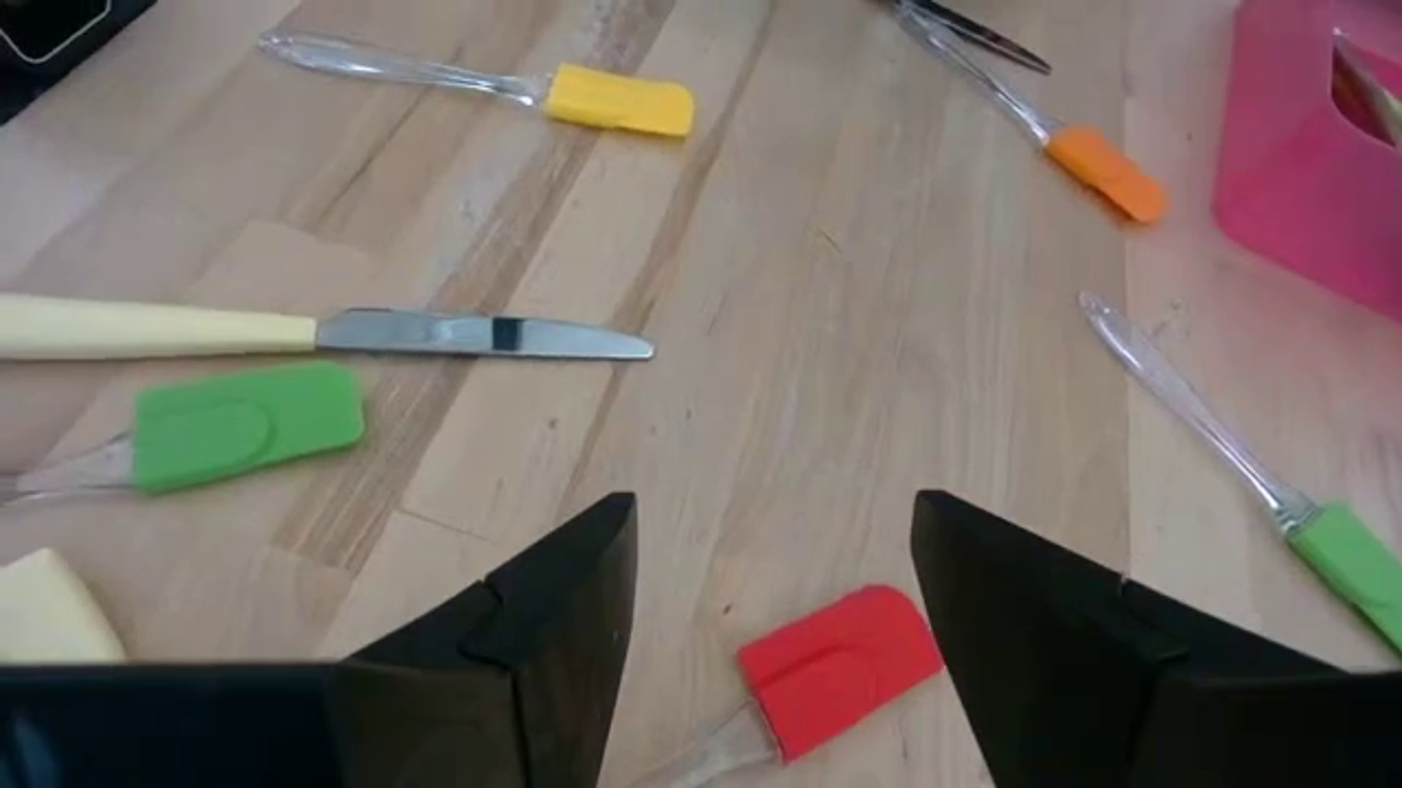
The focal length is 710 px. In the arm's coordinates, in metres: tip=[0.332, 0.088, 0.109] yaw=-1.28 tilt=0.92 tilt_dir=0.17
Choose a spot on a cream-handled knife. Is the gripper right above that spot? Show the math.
Cream-handled knife: pixel (55, 329)
Spot straight below the gripper: (680, 663)
Error right in the image ≈ -0.187 m
Error up in the image ≈ 0.082 m
Image right, in the arm's axes = (cos(yaw), sin(yaw)) = (cos(-1.28), sin(-1.28)) = (0.287, -0.958)
Image up, in the arm's axes = (-sin(yaw), cos(yaw)) = (0.958, 0.287)
Move = error right · image right + error up · image up = -0.187 · (0.287, -0.958) + 0.082 · (0.958, 0.287) = (0.025, 0.203) m
Target = tip + move = (0.332, 0.088) + (0.025, 0.203) = (0.357, 0.291) m
Length of the move = √(0.025² + 0.203²) = 0.205 m
Lined up (within 0.02 m)? 0.205 ≥ 0.02, so no
